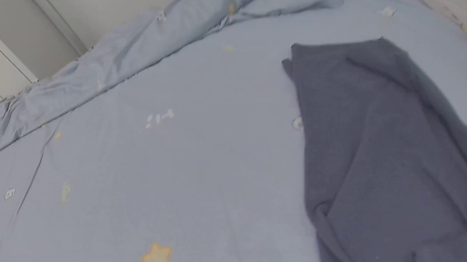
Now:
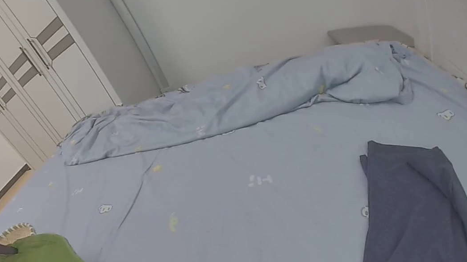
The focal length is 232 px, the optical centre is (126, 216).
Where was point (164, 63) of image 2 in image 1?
[79, 29]
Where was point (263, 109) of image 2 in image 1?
[166, 42]
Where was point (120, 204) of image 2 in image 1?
[21, 185]
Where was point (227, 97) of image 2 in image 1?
[126, 41]
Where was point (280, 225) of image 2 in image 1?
[182, 166]
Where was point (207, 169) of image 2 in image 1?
[104, 122]
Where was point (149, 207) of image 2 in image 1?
[46, 181]
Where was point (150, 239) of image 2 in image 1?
[43, 218]
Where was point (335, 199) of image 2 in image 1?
[255, 117]
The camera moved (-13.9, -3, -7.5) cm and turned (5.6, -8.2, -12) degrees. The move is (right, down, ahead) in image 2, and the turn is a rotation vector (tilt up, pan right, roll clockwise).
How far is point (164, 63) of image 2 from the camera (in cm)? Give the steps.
Same point in image 1: (79, 29)
Lens distortion: too large to triangulate
Estimated depth: about 148.0 cm
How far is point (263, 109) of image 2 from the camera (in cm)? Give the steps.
Same point in image 1: (166, 42)
Lens distortion: too large to triangulate
Estimated depth: about 55.0 cm
